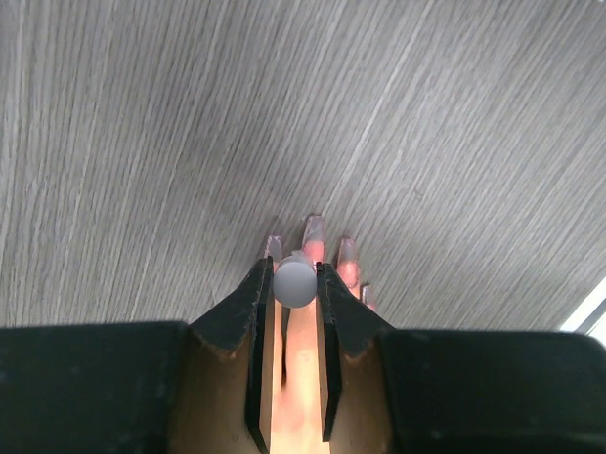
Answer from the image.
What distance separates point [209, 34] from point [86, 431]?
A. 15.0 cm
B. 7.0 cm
A.
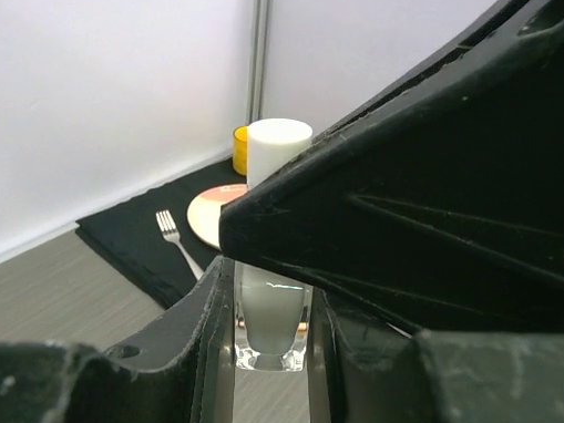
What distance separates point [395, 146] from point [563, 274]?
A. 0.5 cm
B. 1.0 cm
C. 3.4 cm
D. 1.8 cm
C.
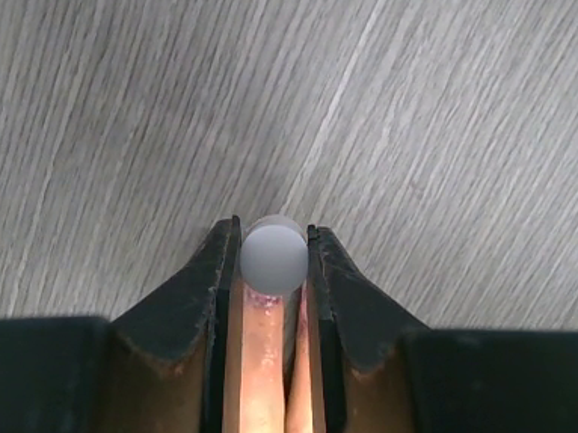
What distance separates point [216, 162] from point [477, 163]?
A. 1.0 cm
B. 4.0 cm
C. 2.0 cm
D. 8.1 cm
D.
